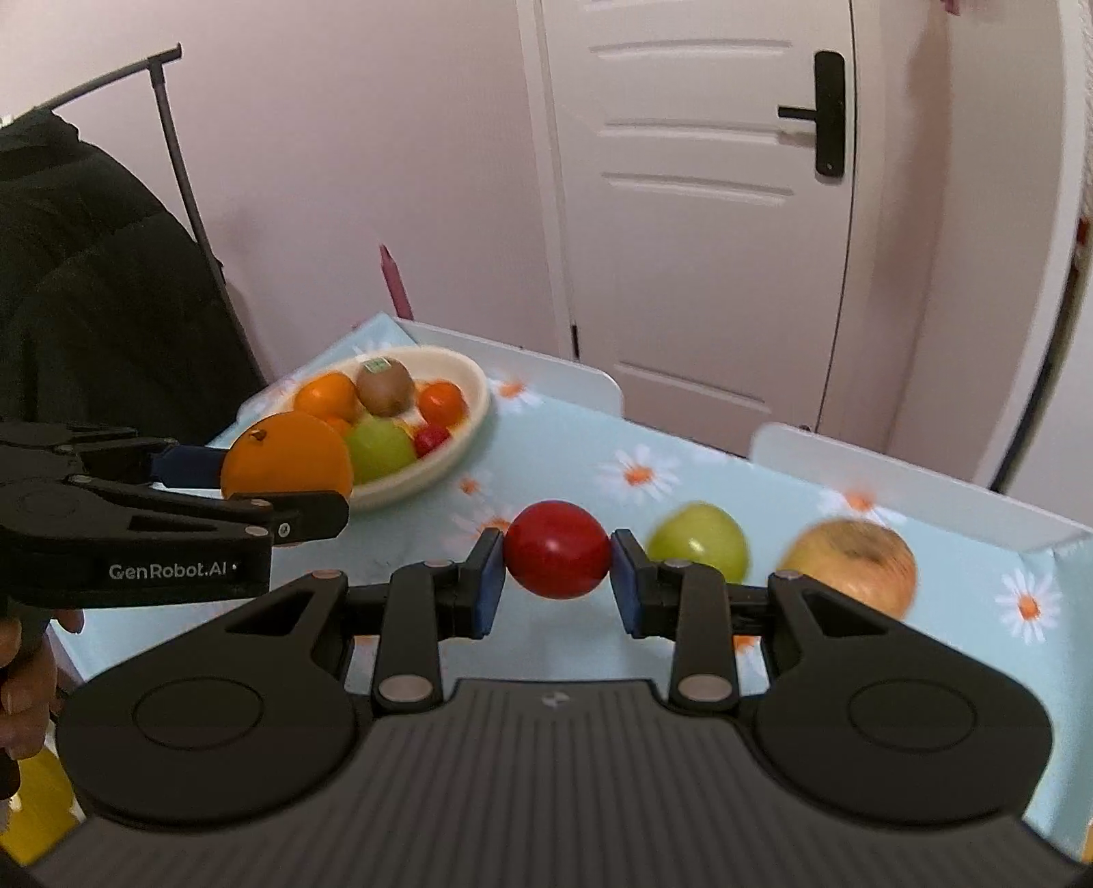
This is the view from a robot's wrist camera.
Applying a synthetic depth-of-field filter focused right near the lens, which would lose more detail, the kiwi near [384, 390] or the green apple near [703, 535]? The kiwi
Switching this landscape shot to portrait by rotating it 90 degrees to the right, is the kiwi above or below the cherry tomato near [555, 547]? Above
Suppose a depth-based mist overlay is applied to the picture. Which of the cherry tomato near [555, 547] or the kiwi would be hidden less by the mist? The cherry tomato
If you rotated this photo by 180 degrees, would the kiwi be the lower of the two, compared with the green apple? Yes
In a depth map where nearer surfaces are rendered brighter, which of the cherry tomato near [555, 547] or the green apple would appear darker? The green apple
